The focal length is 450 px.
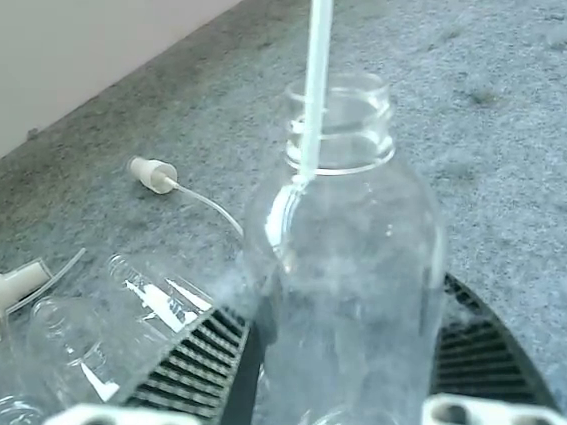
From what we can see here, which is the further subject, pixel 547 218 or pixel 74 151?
pixel 74 151

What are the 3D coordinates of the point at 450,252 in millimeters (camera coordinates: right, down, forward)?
(90, 21, 240)

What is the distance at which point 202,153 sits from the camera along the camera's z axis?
14.46 inches

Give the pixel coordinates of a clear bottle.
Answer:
(349,277)

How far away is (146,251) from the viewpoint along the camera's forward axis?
0.979 ft

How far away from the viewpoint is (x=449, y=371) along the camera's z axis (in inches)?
3.60

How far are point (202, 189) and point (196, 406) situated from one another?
0.830ft

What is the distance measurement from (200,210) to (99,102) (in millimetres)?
240

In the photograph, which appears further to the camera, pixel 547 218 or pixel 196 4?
pixel 196 4

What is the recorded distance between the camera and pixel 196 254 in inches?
11.22

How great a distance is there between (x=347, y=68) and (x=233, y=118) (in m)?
0.115

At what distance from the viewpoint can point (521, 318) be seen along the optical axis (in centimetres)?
20.4

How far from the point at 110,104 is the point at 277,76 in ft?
0.577

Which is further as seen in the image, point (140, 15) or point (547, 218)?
point (140, 15)

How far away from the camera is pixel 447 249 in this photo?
242 mm

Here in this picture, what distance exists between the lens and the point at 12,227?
0.355m

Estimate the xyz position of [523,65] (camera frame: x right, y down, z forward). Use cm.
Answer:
(18.6, -11.4, 34.7)

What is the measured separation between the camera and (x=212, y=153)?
364 mm
